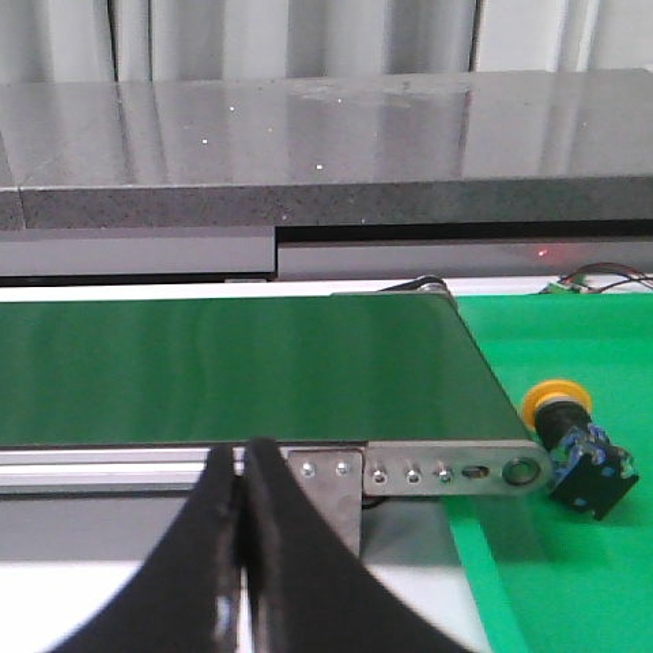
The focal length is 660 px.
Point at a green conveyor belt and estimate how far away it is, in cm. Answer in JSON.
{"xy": [132, 367], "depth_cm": 37.0}
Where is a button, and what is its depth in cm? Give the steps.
Location: (573, 448)
Edges: (531, 390), (613, 507)
Span in the image = sqrt((613 - 531)**2 + (507 - 390)**2) = 143 px
Actual span ~ 8.1 cm
Distance from the camera = focal length * actual span / span in the image = 660 * 8.1 / 143 = 37.4 cm
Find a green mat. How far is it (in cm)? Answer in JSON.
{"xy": [581, 572], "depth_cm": 31.5}
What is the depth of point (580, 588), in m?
0.307
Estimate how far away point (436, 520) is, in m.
0.355
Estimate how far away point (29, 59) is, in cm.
107.1
